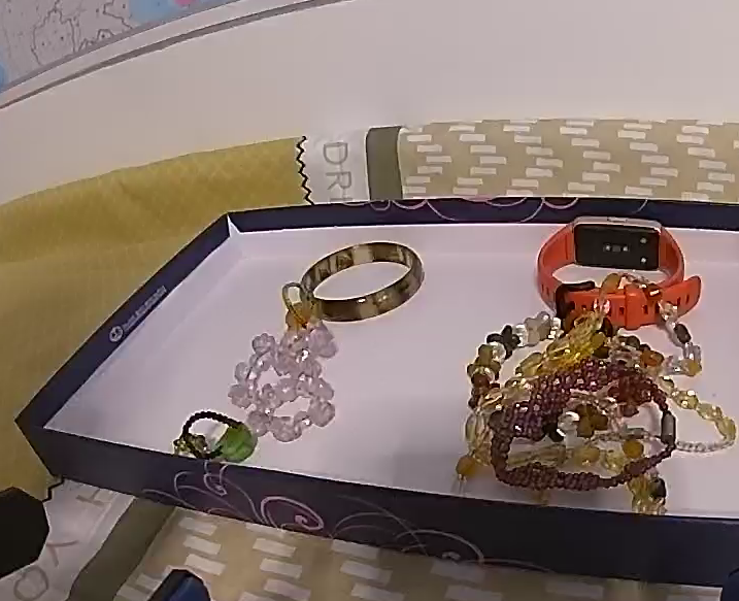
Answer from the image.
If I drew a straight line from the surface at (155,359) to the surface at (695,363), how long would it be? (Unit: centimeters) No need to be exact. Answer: 25 cm
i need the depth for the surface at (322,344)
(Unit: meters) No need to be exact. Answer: 0.28 m
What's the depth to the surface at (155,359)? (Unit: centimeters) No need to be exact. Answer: 30 cm
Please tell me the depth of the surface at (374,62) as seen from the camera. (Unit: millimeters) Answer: 403 mm
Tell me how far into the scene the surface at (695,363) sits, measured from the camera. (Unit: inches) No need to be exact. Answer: 8 in
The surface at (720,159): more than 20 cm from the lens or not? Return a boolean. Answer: true
